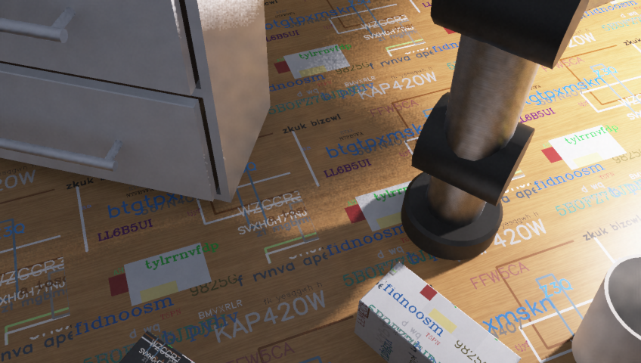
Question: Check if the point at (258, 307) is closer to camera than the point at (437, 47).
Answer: yes

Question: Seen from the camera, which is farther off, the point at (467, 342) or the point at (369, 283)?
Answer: the point at (369, 283)

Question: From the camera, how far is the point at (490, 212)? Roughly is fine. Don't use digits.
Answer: sixty-one centimetres

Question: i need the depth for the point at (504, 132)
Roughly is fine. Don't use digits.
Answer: forty-eight centimetres

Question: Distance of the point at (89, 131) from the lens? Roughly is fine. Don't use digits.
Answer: sixty centimetres

